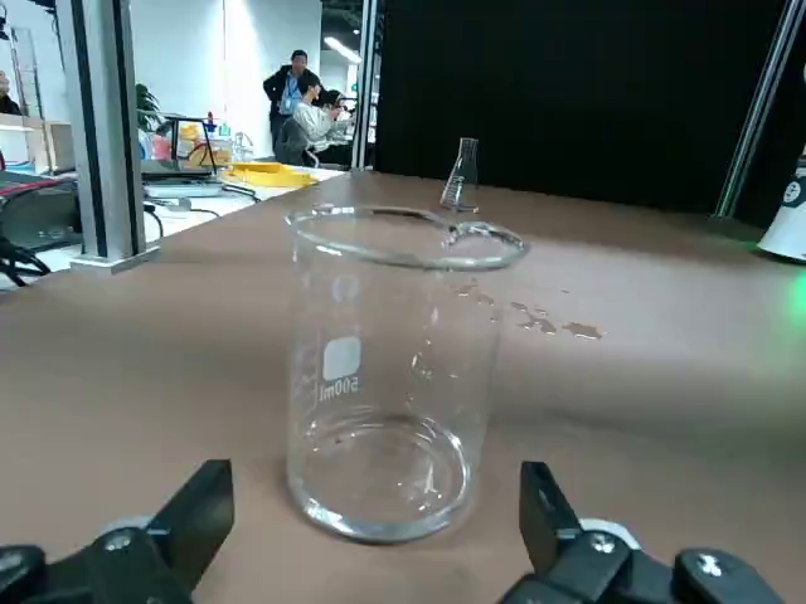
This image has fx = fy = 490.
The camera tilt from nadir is 70 degrees.
